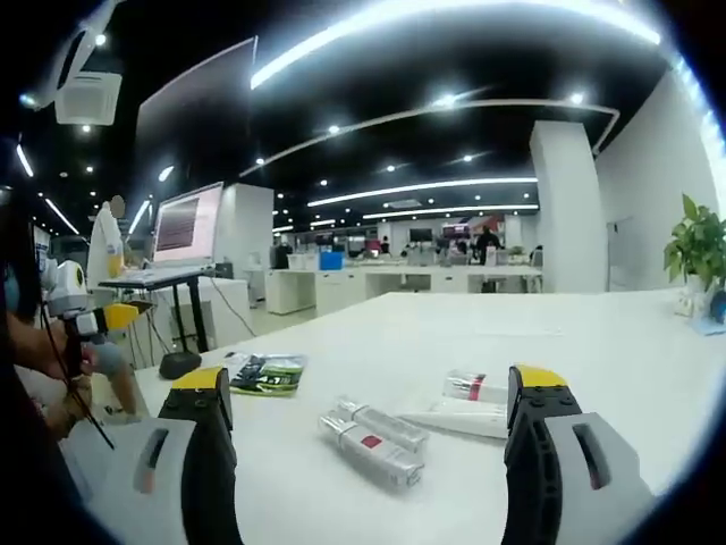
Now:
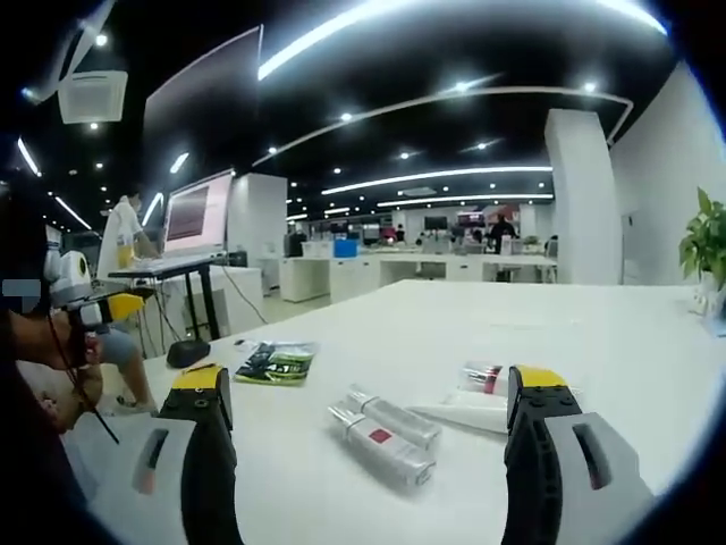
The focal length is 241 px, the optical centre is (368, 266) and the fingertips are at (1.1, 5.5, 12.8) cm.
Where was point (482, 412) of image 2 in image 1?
[468, 418]
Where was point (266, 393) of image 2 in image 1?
[258, 404]
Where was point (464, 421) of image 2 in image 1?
[450, 426]
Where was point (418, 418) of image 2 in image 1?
[406, 424]
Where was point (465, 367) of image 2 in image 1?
[450, 376]
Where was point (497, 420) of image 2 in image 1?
[483, 425]
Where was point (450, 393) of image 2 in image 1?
[436, 401]
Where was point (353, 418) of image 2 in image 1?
[344, 426]
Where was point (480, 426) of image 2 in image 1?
[467, 430]
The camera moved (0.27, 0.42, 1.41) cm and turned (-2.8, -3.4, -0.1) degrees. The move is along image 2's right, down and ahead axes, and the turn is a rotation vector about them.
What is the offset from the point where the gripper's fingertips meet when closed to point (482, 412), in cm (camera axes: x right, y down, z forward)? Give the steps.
Same point in image 1: (468, 418)
Lens distortion: too large to triangulate
Depth ≈ 19.0 cm
Right of the camera ≈ 11.6 cm
Down from the camera ≈ 14.7 cm
Offset = (right, down, depth) - fingertips = (11.6, 14.7, 19.0) - (1.1, 5.5, 12.8) = (10.5, 9.2, 6.2) cm
Would closing now pinch that exact spot? no
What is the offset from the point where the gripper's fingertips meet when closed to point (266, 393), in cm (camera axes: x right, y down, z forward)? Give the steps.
Same point in image 1: (258, 404)
Lens distortion: too large to triangulate
Depth ≈ 27.0 cm
Right of the camera ≈ -13.7 cm
Down from the camera ≈ 17.0 cm
Offset = (right, down, depth) - fingertips = (-13.7, 17.0, 27.0) - (1.1, 5.5, 12.8) = (-14.8, 11.5, 14.2) cm
Would closing now pinch that exact spot? no
